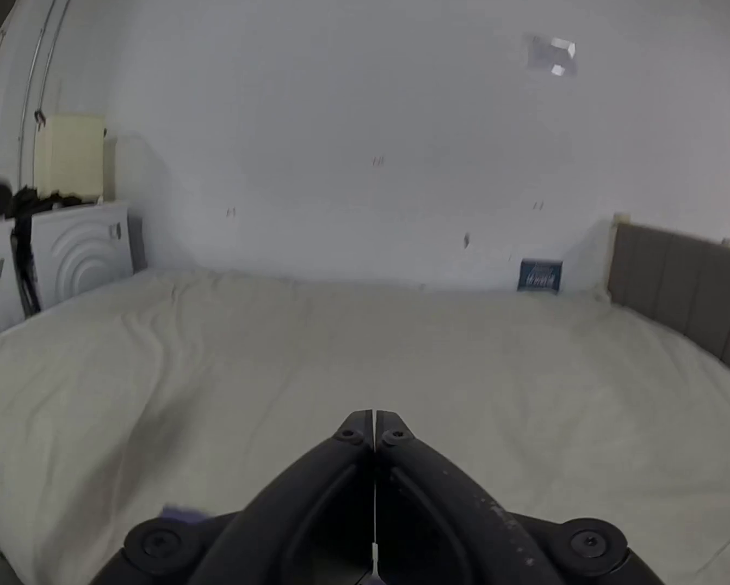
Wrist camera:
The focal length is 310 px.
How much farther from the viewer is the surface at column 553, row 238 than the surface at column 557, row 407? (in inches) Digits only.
23.6
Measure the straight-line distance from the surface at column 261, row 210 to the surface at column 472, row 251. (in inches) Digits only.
33.6
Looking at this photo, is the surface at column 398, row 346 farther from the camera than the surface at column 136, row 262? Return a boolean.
False
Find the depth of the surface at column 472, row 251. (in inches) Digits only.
42.9
